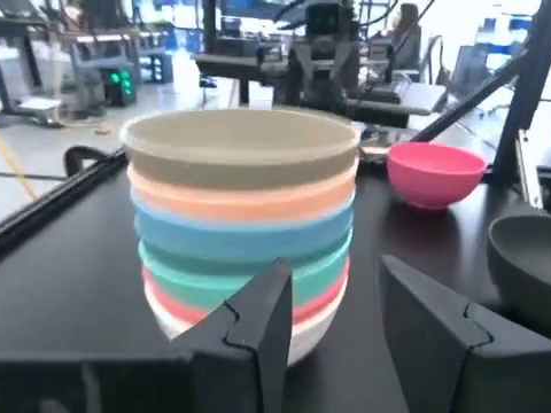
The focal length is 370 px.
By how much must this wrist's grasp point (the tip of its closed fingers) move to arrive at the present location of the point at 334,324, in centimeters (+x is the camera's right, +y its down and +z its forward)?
(3.6, 8.8, 22.9)

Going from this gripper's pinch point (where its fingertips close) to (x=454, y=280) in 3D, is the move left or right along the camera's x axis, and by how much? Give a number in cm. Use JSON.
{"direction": "right", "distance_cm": 18.0}

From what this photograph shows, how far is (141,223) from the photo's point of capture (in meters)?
0.214

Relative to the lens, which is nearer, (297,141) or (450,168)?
(297,141)

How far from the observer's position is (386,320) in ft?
0.315

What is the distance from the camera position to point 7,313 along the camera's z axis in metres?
0.343

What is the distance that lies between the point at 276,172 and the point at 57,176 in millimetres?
3049

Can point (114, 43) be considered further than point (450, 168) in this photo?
Yes

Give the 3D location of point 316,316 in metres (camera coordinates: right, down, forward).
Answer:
(0.027, 0.071, 0.239)

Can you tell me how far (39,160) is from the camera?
3.063 meters

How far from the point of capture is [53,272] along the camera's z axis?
1.305ft

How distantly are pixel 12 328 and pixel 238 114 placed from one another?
0.861 feet

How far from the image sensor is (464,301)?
73 millimetres

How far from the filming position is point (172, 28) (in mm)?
5174

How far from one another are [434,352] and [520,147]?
71.0 centimetres

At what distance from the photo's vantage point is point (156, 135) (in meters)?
0.262

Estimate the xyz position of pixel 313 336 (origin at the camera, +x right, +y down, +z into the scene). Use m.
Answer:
(0.026, 0.087, 0.247)

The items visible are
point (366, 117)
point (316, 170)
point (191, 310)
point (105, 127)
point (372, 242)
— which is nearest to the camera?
point (316, 170)

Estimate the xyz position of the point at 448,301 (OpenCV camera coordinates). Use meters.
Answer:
(0.035, 0.019, 0.073)

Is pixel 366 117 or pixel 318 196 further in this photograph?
pixel 366 117

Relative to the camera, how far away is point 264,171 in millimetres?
178

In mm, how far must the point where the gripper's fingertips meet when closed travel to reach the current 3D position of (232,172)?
86

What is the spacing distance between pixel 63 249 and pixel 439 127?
0.614m

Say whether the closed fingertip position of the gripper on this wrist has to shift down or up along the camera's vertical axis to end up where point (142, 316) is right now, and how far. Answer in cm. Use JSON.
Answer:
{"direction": "down", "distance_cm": 7.9}

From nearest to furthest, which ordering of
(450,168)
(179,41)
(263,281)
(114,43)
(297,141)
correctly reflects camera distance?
(263,281)
(297,141)
(450,168)
(114,43)
(179,41)

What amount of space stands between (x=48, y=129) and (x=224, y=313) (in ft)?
14.709

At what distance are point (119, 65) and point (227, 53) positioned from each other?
160.11 inches
